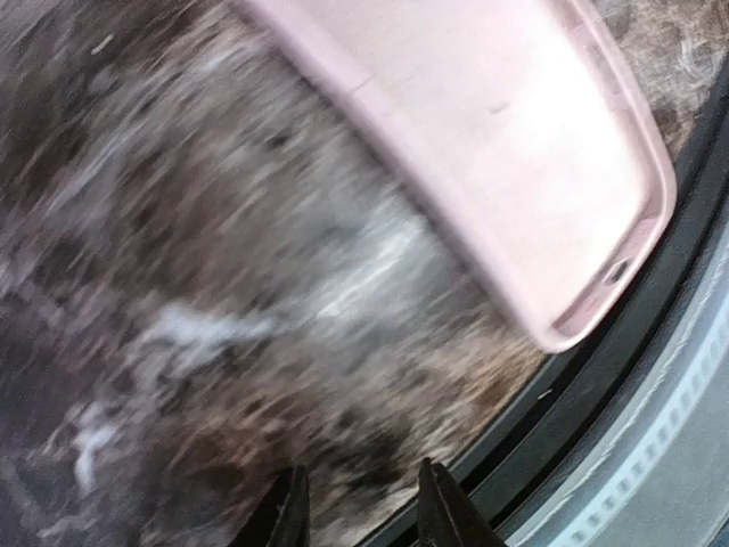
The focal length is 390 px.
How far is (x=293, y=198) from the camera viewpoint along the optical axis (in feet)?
0.272

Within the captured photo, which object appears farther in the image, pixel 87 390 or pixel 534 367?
pixel 534 367

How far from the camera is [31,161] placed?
65mm

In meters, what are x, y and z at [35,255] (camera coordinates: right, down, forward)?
(-0.073, -0.004, 0.069)

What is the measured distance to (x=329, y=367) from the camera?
9.2 centimetres

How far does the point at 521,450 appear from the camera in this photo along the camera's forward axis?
0.115 m

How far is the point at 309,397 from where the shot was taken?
0.302ft

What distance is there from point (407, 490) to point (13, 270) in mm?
123

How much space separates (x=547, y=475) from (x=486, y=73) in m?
0.138

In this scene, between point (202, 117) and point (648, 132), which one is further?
point (648, 132)

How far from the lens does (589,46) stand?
96 mm

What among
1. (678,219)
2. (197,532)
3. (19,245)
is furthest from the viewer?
(678,219)

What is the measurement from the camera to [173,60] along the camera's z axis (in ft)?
0.230

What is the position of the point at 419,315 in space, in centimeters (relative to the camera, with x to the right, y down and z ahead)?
(1.6, 1.0, 9.6)

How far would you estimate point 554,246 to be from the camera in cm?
10.2

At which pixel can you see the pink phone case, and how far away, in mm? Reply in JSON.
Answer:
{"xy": [490, 149], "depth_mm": 92}

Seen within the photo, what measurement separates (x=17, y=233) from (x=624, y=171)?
174 mm

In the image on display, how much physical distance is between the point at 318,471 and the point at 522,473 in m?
0.074
